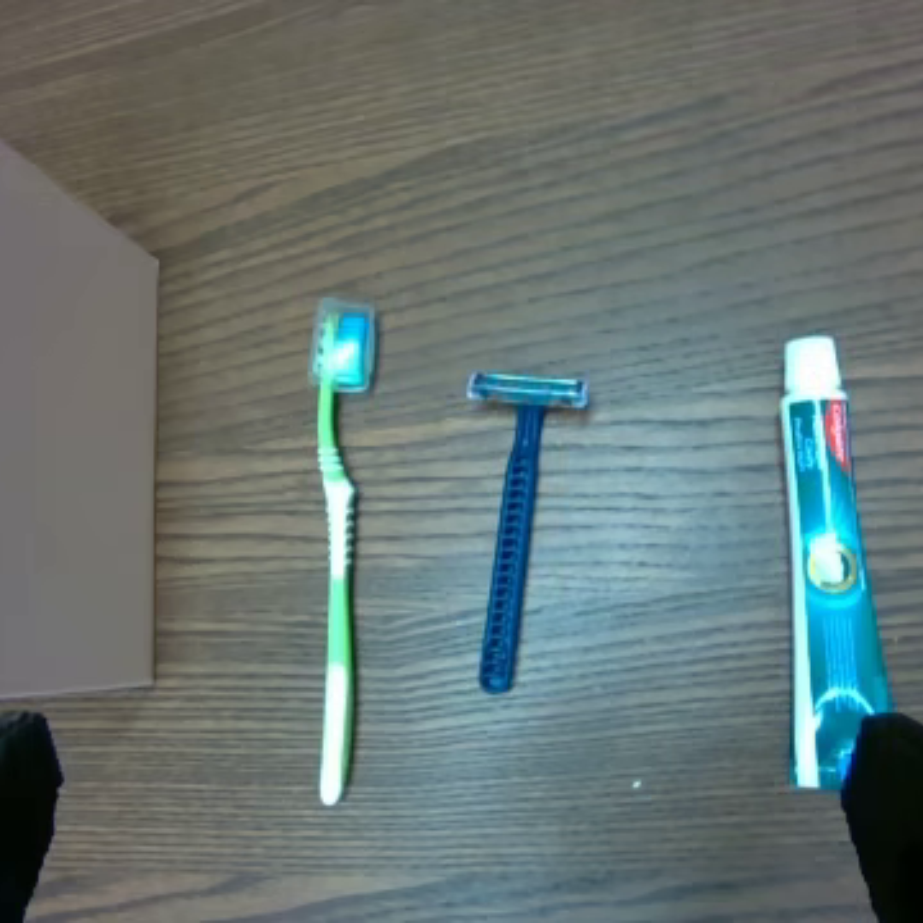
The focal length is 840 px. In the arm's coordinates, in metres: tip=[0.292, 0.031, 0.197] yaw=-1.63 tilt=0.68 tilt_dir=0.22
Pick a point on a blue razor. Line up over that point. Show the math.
Blue razor: at (529, 393)
Where the gripper would land: (569, 682)
Offset right in the image ≈ -0.011 m
Offset up in the image ≈ 0.102 m
Image right, in the arm's axes = (cos(yaw), sin(yaw)) = (cos(-1.63), sin(-1.63)) = (-0.059, -0.998)
Image up, in the arm's axes = (-sin(yaw), cos(yaw)) = (0.998, -0.059)
Move = offset right * image right + offset up * image up = -0.011 * (-0.059, -0.998) + 0.102 * (0.998, -0.059) = (0.102, 0.005) m
Goal = tip + move = (0.292, 0.031) + (0.102, 0.005) = (0.394, 0.036) m
Length of the move = sqrt(0.102^2 + 0.005^2) = 0.102 m
Lined up before moving (within 0.02 m)? 0.102 >= 0.02, so no
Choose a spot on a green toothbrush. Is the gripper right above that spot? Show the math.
Green toothbrush: at (347, 332)
Where the gripper would land: (569, 682)
Offset right in the image ≈ -0.083 m
Offset up in the image ≈ 0.132 m
Image right, in the arm's axes = (cos(yaw), sin(yaw)) = (cos(-1.63), sin(-1.63)) = (-0.059, -0.998)
Image up, in the arm's axes = (-sin(yaw), cos(yaw)) = (0.998, -0.059)
Move = offset right * image right + offset up * image up = -0.083 * (-0.059, -0.998) + 0.132 * (0.998, -0.059) = (0.137, 0.075) m
Goal = tip + move = (0.292, 0.031) + (0.137, 0.075) = (0.429, 0.106) m
Length of the move = sqrt(0.137^2 + 0.075^2) = 0.156 m
Lined up (within 0.02 m)? 0.156 >= 0.02, so no
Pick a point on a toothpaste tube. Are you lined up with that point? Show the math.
Toothpaste tube: at (842, 688)
Where the gripper would land: (569, 682)
Offset right in the image ≈ 0.085 m
Offset up in the image ≈ 0.000 m
Image right, in the arm's axes = (cos(yaw), sin(yaw)) = (cos(-1.63), sin(-1.63)) = (-0.059, -0.998)
Image up, in the arm's axes = (-sin(yaw), cos(yaw)) = (0.998, -0.059)
Move = offset right * image right + offset up * image up = 0.085 * (-0.059, -0.998) + 0.000 * (0.998, -0.059) = (-0.005, -0.085) m
Goal = tip + move = (0.292, 0.031) + (-0.005, -0.085) = (0.287, -0.054) m
Length of the move = sqrt((-0.005)^2 + (-0.085)^2) = 0.085 m
Lined up (within 0.02 m)? 0.085 >= 0.02, so no
